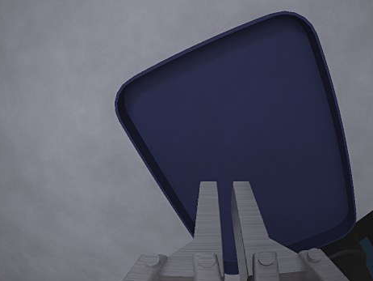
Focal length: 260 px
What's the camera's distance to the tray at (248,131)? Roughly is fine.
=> 23 centimetres.
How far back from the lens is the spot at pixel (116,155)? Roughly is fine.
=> 25 centimetres.
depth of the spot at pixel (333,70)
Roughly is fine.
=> 20 centimetres.
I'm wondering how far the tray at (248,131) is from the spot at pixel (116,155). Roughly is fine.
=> 13 centimetres.
